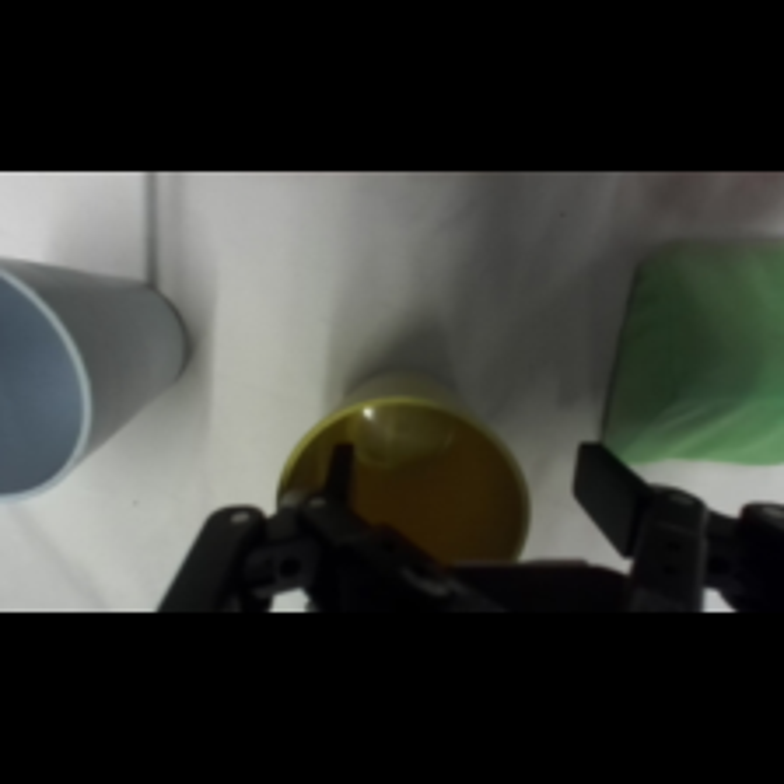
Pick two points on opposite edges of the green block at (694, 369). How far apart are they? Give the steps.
True span: about 8.9 cm
Endpoints: (694, 246), (694, 460)
Span in the image = 460 - 246 = 214 px
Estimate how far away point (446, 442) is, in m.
0.205
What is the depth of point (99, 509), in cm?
23.3
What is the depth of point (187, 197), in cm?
18.6
